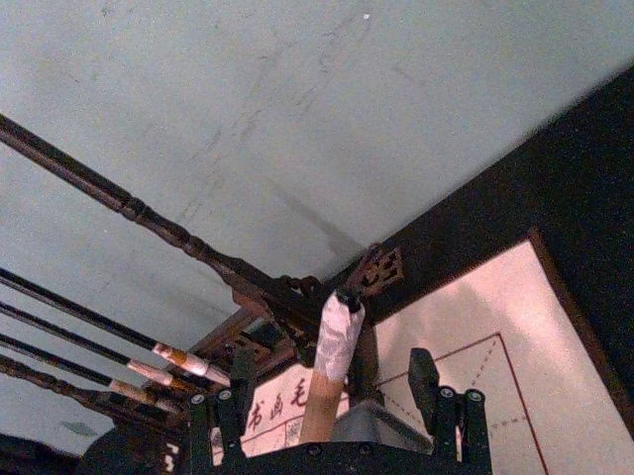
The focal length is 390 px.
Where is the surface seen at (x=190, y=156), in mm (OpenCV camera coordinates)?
(-108, -71, 339)

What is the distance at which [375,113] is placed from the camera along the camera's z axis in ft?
1.00

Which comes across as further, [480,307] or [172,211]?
[172,211]

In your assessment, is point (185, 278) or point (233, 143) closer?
point (233, 143)

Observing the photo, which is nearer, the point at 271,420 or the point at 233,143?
the point at 233,143

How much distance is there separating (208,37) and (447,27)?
16.4 centimetres

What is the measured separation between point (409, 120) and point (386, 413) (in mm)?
215

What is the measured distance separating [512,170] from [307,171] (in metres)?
0.17

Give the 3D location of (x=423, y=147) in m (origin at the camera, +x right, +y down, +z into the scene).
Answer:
(0.090, -0.075, 0.322)

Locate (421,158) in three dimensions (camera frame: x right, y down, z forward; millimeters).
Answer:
(90, -67, 329)

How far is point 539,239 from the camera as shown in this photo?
241 mm

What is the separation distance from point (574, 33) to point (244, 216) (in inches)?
11.67

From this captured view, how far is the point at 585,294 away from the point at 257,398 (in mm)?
315

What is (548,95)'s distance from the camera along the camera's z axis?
0.29 m

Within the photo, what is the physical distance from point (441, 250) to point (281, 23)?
20.6cm

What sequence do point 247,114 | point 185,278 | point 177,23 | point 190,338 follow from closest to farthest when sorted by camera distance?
point 177,23 < point 247,114 < point 185,278 < point 190,338

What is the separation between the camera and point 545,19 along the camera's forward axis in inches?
10.05

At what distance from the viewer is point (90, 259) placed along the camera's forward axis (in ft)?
1.44

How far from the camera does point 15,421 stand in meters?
0.77

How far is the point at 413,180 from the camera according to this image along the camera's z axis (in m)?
0.34

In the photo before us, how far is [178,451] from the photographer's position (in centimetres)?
41.1

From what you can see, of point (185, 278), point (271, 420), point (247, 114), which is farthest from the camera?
point (185, 278)

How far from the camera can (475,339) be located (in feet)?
0.79
